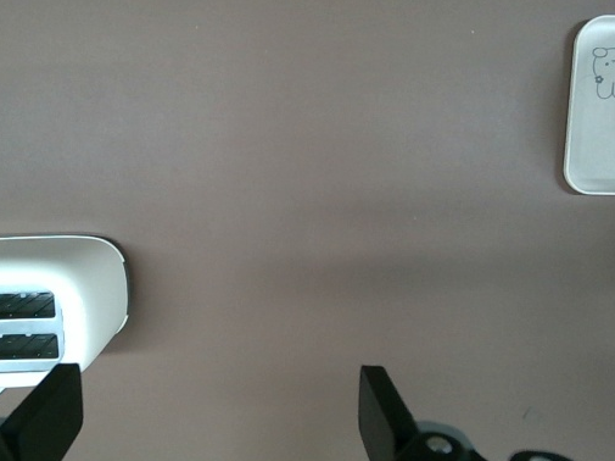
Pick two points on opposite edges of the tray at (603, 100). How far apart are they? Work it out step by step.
True size ≈ 22.2 cm
Edge pixels: (599, 16), (599, 194)
Size in pixels = 194 − 16 = 178 px
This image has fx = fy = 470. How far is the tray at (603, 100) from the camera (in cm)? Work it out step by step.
Depth = focal length × true size ÷ size in pixels = 470 × 22.2 ÷ 178 = 58.6 cm
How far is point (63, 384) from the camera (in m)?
0.139
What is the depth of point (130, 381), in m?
0.626
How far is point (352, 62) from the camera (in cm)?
58.9
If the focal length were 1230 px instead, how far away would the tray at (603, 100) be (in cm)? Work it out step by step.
Depth = focal length × true size ÷ size in pixels = 1230 × 22.2 ÷ 178 = 153.4 cm
